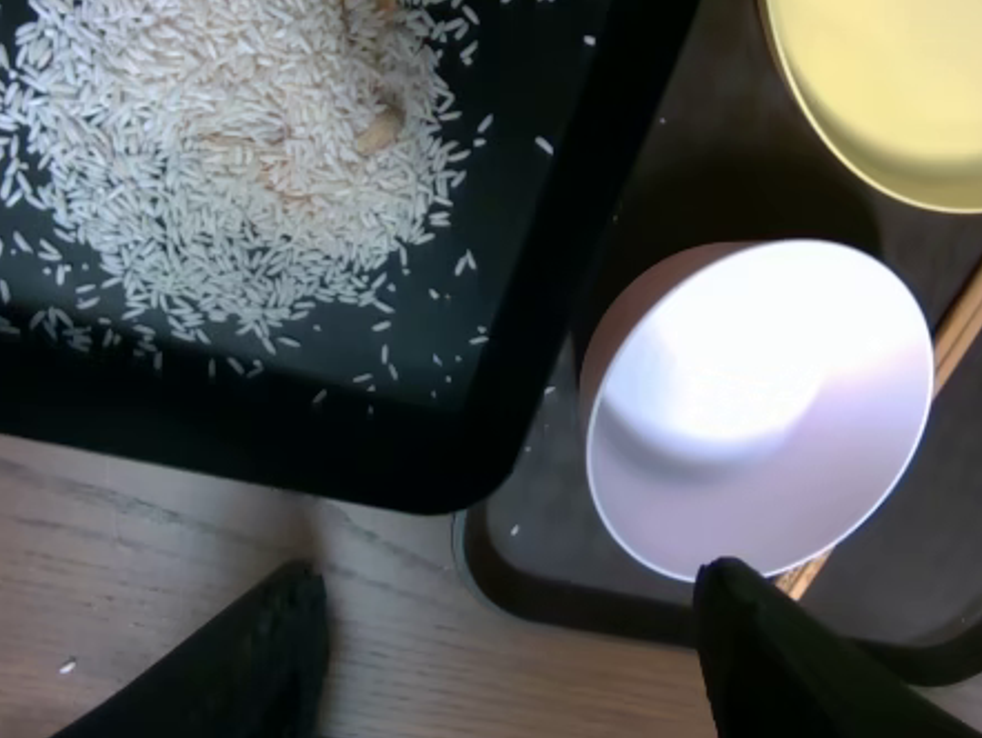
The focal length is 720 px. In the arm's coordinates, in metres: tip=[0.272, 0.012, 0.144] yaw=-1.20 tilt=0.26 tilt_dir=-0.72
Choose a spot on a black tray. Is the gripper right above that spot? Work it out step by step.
Black tray: pixel (398, 447)
Spot straight below the gripper: (397, 292)
Gap right in the image ≈ -0.002 m
Gap up in the image ≈ -0.053 m
Image right, in the arm's axes = (cos(yaw), sin(yaw)) = (cos(-1.20), sin(-1.20)) = (0.362, -0.932)
Image up, in the arm's axes = (-sin(yaw), cos(yaw)) = (0.932, 0.362)
Move = gap right × image right + gap up × image up = -0.002 × (0.362, -0.932) + (-0.053) × (0.932, 0.362) = (-0.050, -0.017) m
Target = tip + move = (0.272, 0.012) + (-0.050, -0.017) = (0.222, -0.005) m
Distance to move = √((-0.050)² + (-0.017)²) = 0.053 m
Lined up (within 0.02 m)? 0.053 ≥ 0.02, so no
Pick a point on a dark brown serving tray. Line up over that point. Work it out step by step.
Dark brown serving tray: pixel (936, 583)
Spot straight below the gripper: (397, 292)
Gap right in the image ≈ 0.247 m
Gap up in the image ≈ -0.154 m
Image right, in the arm's axes = (cos(yaw), sin(yaw)) = (cos(-1.20), sin(-1.20)) = (0.362, -0.932)
Image up, in the arm's axes = (-sin(yaw), cos(yaw)) = (0.932, 0.362)
Move = gap right × image right + gap up × image up = 0.247 × (0.362, -0.932) + (-0.154) × (0.932, 0.362) = (-0.054, -0.286) m
Target = tip + move = (0.272, 0.012) + (-0.054, -0.286) = (0.218, -0.274) m
Distance to move = √((-0.054)² + (-0.286)²) = 0.291 m
Lined up before moving (within 0.02 m)? 0.291 ≥ 0.02, so no
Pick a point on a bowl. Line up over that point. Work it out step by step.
Bowl: pixel (758, 372)
Spot straight below the gripper: (397, 292)
Gap right in the image ≈ 0.132 m
Gap up in the image ≈ -0.035 m
Image right, in the arm's axes = (cos(yaw), sin(yaw)) = (cos(-1.20), sin(-1.20)) = (0.362, -0.932)
Image up, in the arm's axes = (-sin(yaw), cos(yaw)) = (0.932, 0.362)
Move = gap right × image right + gap up × image up = 0.132 × (0.362, -0.932) + (-0.035) × (0.932, 0.362) = (0.015, -0.136) m
Target = tip + move = (0.272, 0.012) + (0.015, -0.136) = (0.287, -0.124) m
Distance to move = √(0.015² + (-0.136)²) = 0.137 m
Lined up before moving (within 0.02 m)? 0.137 ≥ 0.02, so no
